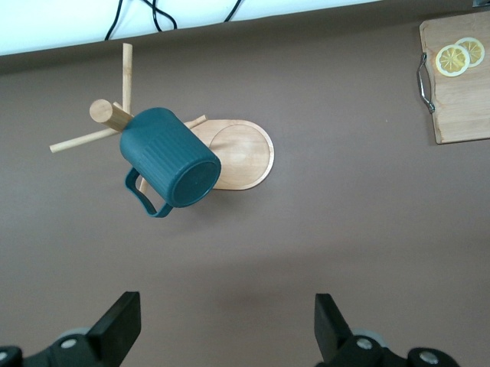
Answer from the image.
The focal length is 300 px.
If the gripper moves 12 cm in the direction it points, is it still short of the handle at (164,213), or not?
yes

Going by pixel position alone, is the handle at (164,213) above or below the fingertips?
above

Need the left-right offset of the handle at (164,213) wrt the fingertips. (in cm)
9.0 left

